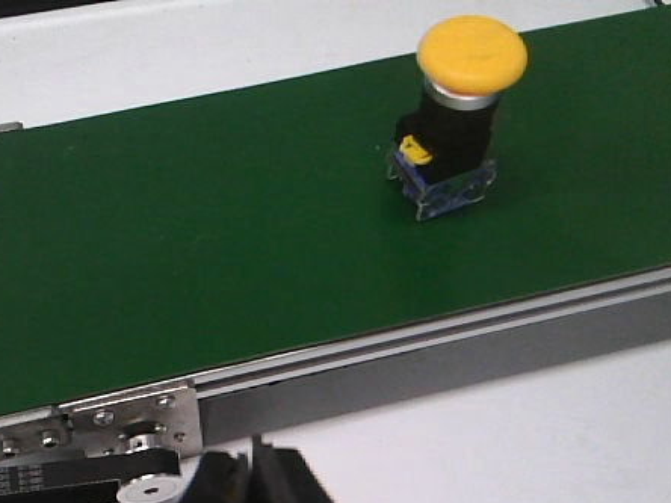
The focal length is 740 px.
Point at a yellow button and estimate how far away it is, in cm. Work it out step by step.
Location: (467, 53)
Endpoints: (417, 55), (526, 55)
Span in the image = 526 − 417 = 109 px
Physical span ≈ 3.8 cm
Depth = focal length × physical span ÷ span in the image = 740 × 3.8 ÷ 109 = 25.8 cm
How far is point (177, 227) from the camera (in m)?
0.33
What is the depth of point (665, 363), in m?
0.36
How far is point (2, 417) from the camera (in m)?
0.28
